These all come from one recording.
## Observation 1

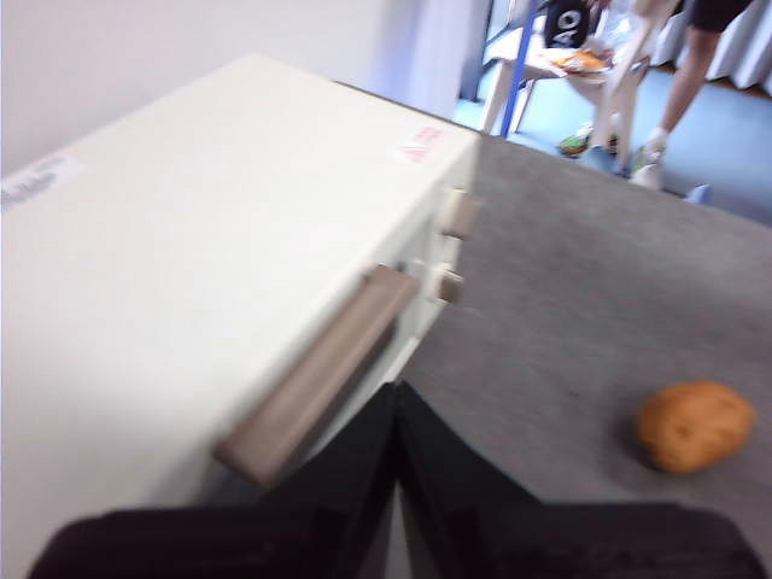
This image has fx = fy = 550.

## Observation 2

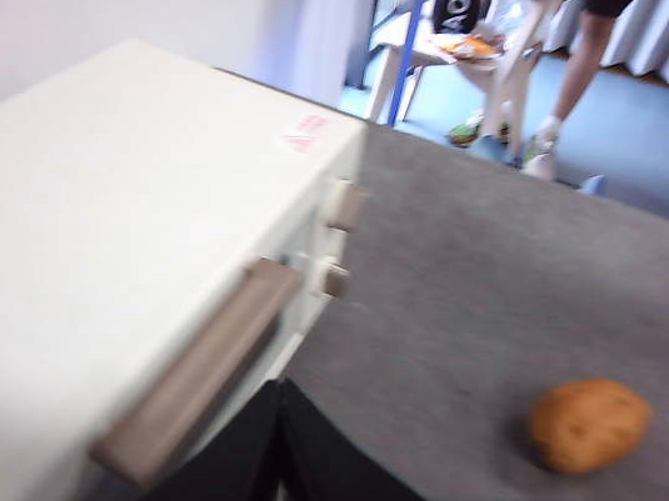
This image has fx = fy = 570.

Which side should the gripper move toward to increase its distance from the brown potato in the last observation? left
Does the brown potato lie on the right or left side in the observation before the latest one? right
